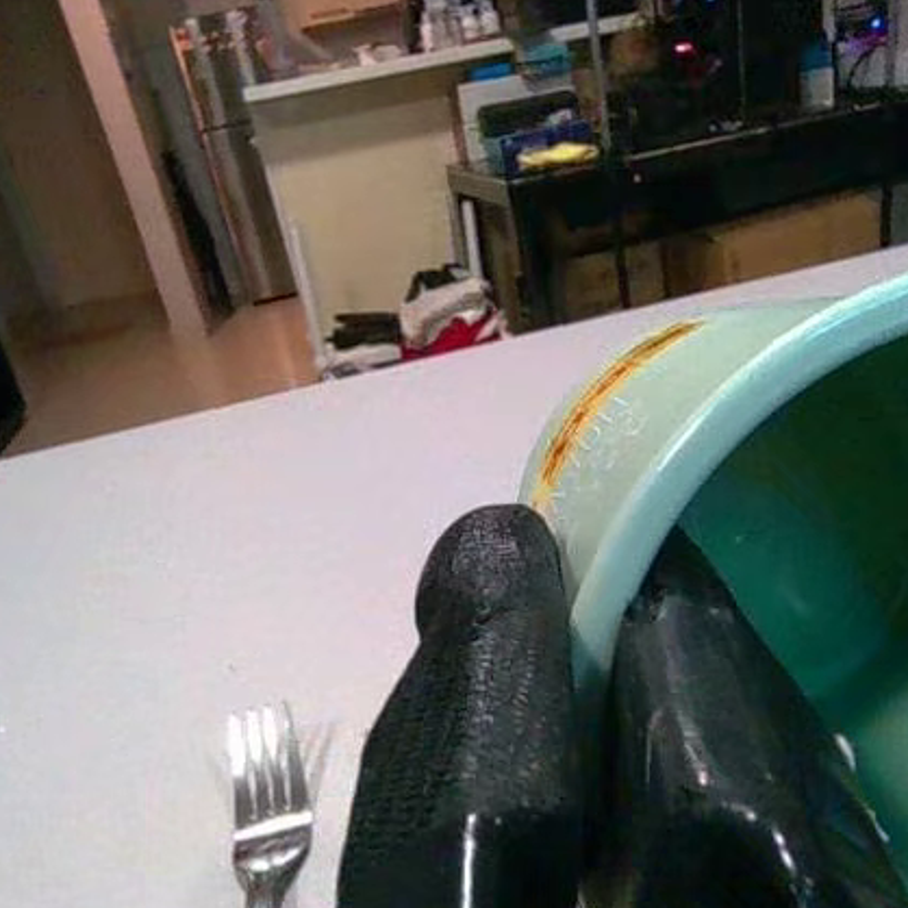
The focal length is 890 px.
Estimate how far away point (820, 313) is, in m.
0.070
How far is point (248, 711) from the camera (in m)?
0.350
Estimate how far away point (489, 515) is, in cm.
8.5
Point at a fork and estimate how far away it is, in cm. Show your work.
Position in the image: (272, 820)
Endpoints: (233, 856), (307, 853)
Apparent size = √((307 - 233)² + (856 - 853)²) = 74 px
Physical size ≈ 2.5 cm
Depth = focal length · physical size / apparent size = 890 · 2.5 / 74 = 30.1 cm
